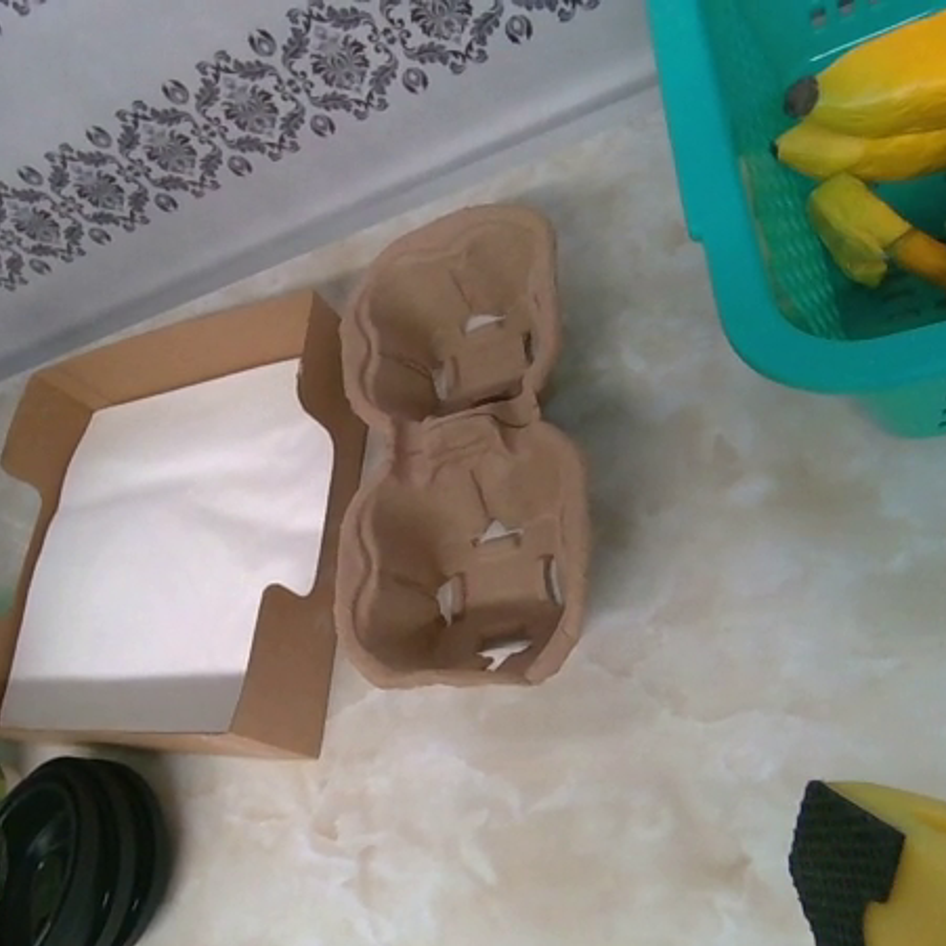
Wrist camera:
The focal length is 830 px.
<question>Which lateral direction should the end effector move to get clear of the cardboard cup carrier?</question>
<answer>left</answer>
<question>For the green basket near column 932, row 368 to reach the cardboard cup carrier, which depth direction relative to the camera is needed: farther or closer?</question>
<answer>farther</answer>
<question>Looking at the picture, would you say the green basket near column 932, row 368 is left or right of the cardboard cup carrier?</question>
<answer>right</answer>
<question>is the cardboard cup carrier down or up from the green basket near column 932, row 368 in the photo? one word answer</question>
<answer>down</answer>
